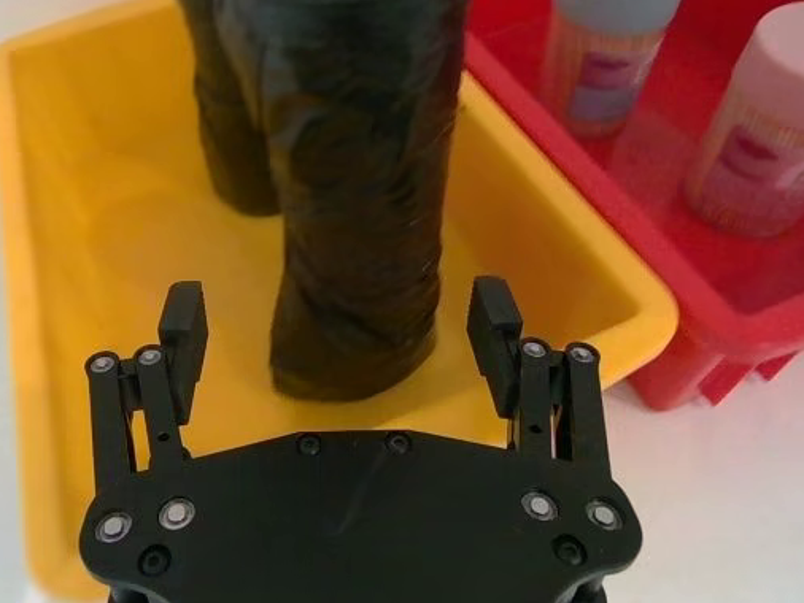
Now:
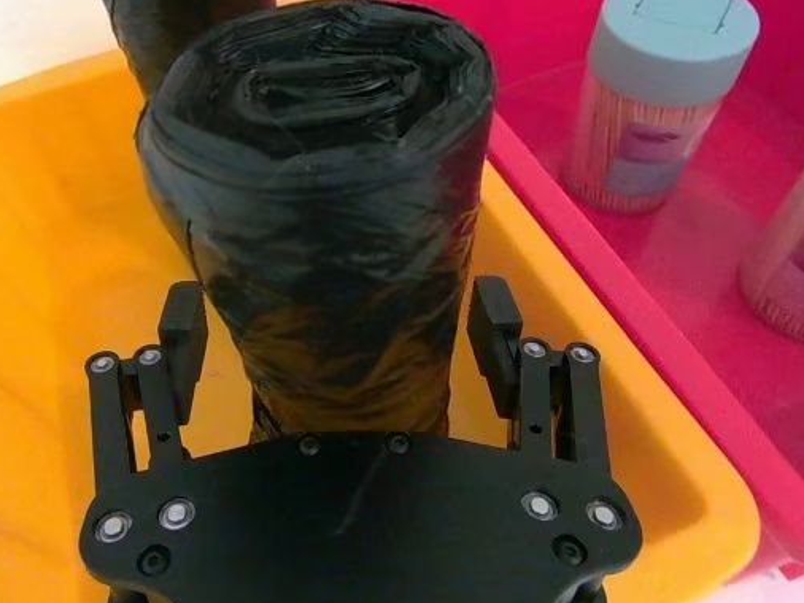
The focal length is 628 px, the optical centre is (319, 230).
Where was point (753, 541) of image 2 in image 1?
[673, 323]
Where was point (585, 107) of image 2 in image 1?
[552, 42]
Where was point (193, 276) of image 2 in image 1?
[212, 198]
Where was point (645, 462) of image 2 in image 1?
[597, 287]
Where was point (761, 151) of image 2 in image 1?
[704, 88]
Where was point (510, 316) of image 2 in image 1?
on the gripper
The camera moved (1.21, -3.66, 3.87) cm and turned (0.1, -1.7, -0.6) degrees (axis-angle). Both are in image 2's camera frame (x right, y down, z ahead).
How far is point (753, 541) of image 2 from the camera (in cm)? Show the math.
Same point in image 1: (673, 323)
Lens distortion: small
With the camera's turn undone = (673, 323) rotated by (-0.1, 1.7, 0.6) degrees = (697, 330)
Disparity in y = 330 - 541 = -211 px
Pixels from centre = 330 - 230 = 100 px
Depth = (focal length * move down - pixels from centre * move ahead) / disparity = (628 * (-3.66) - 100 * 3.87) / (-211) = (-2298.48 - 387) / (-211) = -2685.48 / (-211) = 12.7 cm
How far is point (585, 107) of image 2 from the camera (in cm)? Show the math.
Same point in image 1: (552, 42)
Lens distortion: small
With the camera's turn undone = (552, 42) rotated by (-0.1, 1.7, 0.6) degrees = (575, 44)
Disparity in y = 44 - 107 = -63 px
Pixels from centre = 44 - 230 = -186 px
Depth = (focal length * move down - pixels from centre * move ahead) / disparity = (628 * (-3.66) - (-186) * 3.87) / (-63) = (-2298.48 - (-719.82)) / (-63) = -1578.66 / (-63) = 25.1 cm
